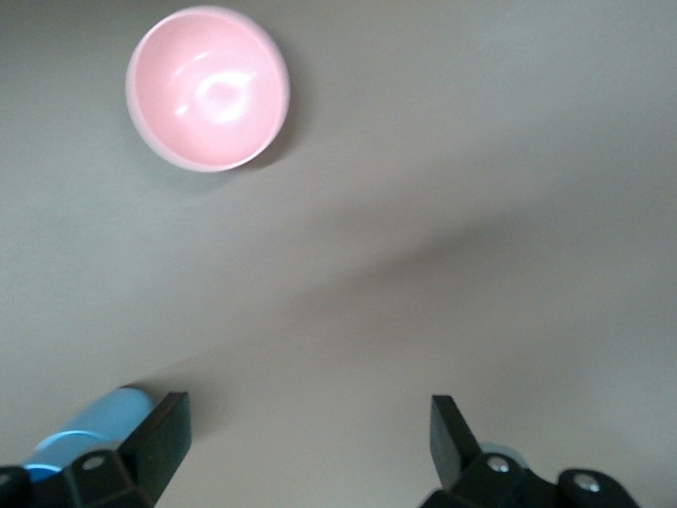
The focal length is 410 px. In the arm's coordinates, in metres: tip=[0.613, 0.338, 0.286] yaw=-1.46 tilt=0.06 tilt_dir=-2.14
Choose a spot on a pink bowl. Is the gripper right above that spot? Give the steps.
Pink bowl: at (207, 78)
Going straight down, the gripper lands at: (316, 269)
Gap right in the image ≈ -0.101 m
Gap up in the image ≈ 0.196 m
Image right, in the arm's axes = (cos(yaw), sin(yaw)) = (cos(-1.46), sin(-1.46)) = (0.111, -0.994)
Image up, in the arm's axes = (-sin(yaw), cos(yaw)) = (0.994, 0.111)
Move = gap right · image right + gap up · image up = -0.101 · (0.111, -0.994) + 0.196 · (0.994, 0.111) = (0.184, 0.122) m
Target = tip + move = (0.613, 0.338) + (0.184, 0.122) = (0.797, 0.460) m
Distance to move = √(0.184² + 0.122²) = 0.221 m
Lined up (within 0.02 m)? 0.221 ≥ 0.02, so no
